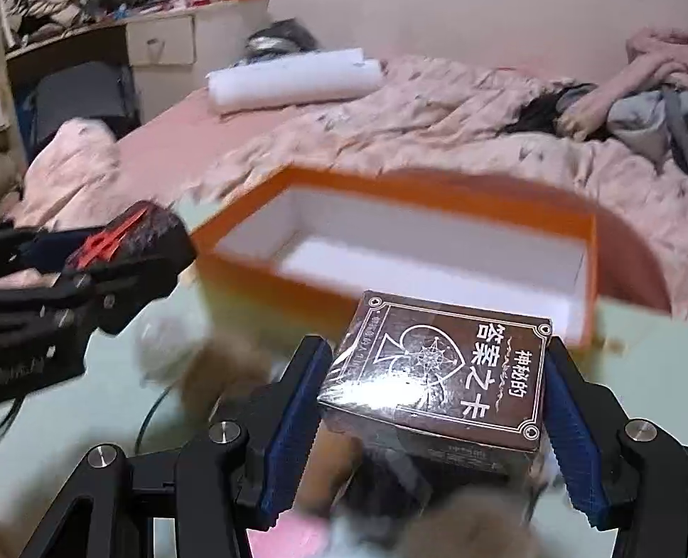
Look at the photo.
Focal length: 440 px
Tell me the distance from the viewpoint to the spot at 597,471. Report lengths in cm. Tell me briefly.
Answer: The z-distance from the camera to the spot at 597,471 is 6.3 cm.
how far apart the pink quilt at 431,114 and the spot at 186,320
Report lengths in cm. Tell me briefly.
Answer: The 3D distance between the pink quilt at 431,114 and the spot at 186,320 comes to 79.6 cm.
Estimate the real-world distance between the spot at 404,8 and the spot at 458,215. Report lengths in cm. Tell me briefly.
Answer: The distance separating the spot at 404,8 and the spot at 458,215 is roughly 119.1 cm.
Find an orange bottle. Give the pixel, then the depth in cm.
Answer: I can't see the orange bottle here.
